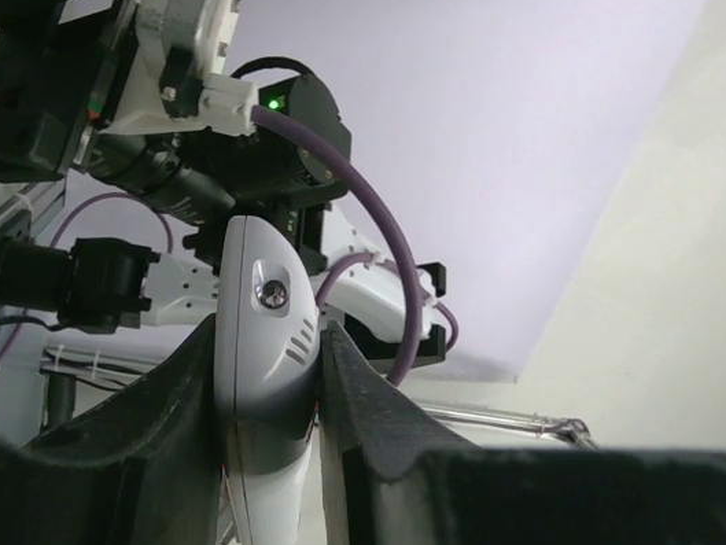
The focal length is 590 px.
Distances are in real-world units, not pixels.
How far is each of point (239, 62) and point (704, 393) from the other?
109.3 centimetres

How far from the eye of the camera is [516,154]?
92.8cm

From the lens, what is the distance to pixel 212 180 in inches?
12.65

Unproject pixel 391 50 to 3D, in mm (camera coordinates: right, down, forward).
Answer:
(37, -301, 801)

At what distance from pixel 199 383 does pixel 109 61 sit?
0.19m

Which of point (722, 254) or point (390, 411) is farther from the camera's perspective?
point (722, 254)

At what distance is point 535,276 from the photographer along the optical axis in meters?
1.06

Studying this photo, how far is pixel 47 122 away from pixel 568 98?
2.735ft

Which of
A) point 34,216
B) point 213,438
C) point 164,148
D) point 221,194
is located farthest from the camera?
point 34,216

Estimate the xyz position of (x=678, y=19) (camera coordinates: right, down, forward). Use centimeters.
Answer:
(45.2, -36.5, 89.0)

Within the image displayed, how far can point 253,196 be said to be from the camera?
310 millimetres

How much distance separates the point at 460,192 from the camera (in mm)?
936

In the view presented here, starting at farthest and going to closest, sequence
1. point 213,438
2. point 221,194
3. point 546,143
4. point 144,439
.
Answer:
point 546,143
point 221,194
point 213,438
point 144,439

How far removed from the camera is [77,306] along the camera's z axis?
1.696 feet

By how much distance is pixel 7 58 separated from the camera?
0.874 ft

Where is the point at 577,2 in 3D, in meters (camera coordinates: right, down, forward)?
(0.292, -0.372, 0.835)

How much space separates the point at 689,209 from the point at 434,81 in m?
0.52

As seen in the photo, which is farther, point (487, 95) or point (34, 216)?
point (487, 95)

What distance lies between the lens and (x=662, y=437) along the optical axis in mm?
1267

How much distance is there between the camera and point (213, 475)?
0.11 meters

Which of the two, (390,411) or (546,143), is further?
(546,143)

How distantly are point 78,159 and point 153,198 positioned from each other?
8.2 centimetres

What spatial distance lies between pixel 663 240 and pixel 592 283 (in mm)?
140
